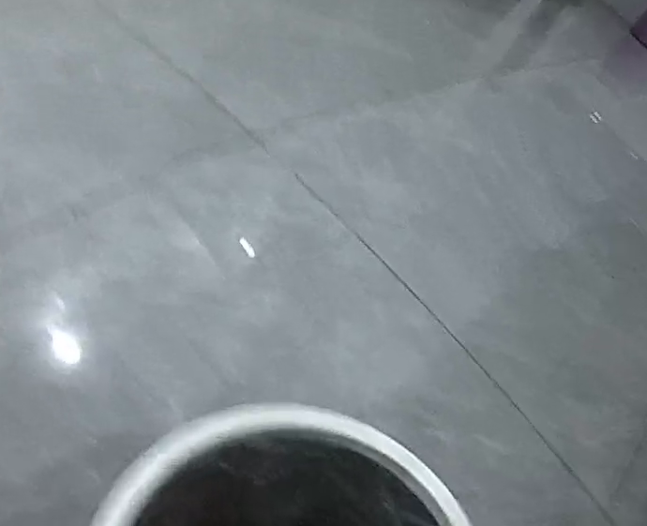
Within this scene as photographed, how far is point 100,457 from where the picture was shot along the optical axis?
0.53 meters

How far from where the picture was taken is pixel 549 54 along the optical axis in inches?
71.67

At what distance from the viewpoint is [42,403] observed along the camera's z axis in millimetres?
537

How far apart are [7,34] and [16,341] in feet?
2.23

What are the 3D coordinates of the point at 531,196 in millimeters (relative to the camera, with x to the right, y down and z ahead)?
(421, -150, 1130)

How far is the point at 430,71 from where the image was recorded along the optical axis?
4.339ft

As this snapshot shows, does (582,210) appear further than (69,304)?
Yes

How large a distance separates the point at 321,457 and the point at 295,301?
39.0 cm

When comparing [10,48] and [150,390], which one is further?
[10,48]

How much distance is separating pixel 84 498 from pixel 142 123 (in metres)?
0.58

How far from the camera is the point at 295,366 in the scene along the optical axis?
0.67 meters

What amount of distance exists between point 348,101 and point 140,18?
1.487 ft

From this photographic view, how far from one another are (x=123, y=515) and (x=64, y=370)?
0.35m

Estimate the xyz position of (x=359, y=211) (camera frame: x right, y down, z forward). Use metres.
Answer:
(0.055, -0.080, 0.889)

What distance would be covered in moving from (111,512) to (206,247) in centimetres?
50.0

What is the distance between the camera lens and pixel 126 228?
0.71m

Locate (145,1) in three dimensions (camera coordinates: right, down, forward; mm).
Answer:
(-367, -581, 1113)

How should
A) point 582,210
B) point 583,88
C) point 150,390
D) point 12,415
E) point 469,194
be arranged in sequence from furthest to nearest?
point 583,88 → point 582,210 → point 469,194 → point 150,390 → point 12,415

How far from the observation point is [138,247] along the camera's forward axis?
2.306ft

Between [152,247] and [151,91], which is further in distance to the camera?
[151,91]

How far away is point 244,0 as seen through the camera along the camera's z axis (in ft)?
4.08

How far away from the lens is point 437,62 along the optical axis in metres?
1.37

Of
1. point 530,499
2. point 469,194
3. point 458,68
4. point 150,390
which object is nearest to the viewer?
point 150,390
